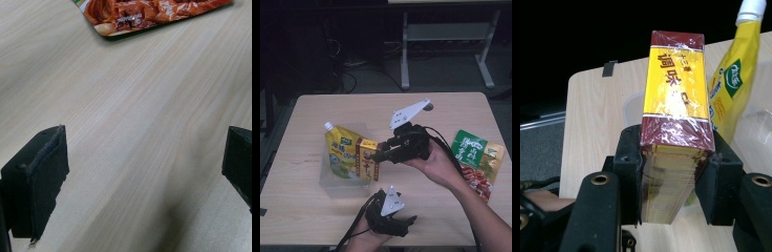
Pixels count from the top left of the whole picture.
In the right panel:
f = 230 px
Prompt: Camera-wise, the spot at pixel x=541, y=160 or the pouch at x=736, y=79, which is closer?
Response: The pouch at x=736, y=79 is closest.

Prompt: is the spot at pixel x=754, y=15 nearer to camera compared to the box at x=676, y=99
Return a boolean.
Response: false

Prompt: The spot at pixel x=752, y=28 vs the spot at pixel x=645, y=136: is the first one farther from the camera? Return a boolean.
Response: true

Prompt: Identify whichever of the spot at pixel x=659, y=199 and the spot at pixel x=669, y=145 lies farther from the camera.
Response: That would be the spot at pixel x=659, y=199.

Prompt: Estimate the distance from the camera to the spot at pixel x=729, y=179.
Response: I'd say 7.2 cm.

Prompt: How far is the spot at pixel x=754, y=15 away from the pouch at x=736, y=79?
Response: I'd say 6.2 cm.

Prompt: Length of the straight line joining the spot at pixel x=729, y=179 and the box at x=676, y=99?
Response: Best guess: 3.3 cm.

